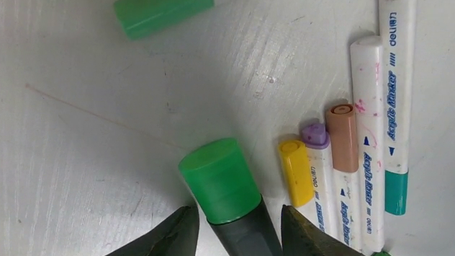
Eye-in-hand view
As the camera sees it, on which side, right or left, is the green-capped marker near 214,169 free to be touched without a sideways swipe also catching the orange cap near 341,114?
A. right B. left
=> B
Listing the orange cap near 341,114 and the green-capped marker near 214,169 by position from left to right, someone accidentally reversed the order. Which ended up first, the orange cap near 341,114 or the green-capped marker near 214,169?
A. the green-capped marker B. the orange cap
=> B
